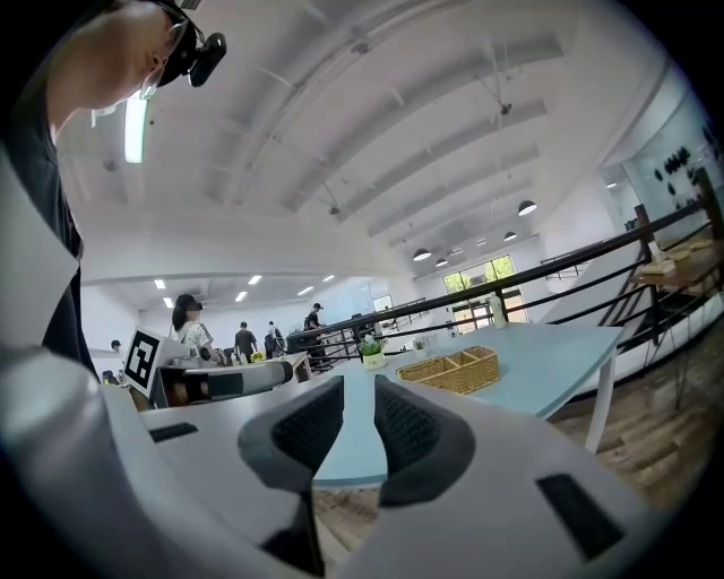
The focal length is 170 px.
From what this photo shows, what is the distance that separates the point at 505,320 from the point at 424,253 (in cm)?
394.3

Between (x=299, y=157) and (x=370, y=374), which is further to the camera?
(x=299, y=157)

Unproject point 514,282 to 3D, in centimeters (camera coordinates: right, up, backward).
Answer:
(104.7, 8.2, -94.6)

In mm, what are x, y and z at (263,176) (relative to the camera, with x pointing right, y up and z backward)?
(-1653, 1965, -2305)

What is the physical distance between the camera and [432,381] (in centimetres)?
42.3

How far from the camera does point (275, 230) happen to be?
2.93 metres

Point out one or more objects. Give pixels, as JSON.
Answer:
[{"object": "box", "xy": [453, 369]}]

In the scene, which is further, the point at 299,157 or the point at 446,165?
the point at 446,165

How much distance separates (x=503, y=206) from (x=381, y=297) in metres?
5.24

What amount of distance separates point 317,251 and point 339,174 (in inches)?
65.45

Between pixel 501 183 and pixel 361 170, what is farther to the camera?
pixel 501 183

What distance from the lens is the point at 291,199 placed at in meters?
3.12

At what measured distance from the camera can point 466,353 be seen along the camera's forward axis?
19.79 inches

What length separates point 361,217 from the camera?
463.0cm

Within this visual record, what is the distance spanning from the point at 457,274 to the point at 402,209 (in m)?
3.41

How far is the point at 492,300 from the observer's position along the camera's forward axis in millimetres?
842

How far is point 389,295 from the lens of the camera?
5.65 metres

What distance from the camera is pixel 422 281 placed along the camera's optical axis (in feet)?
20.66
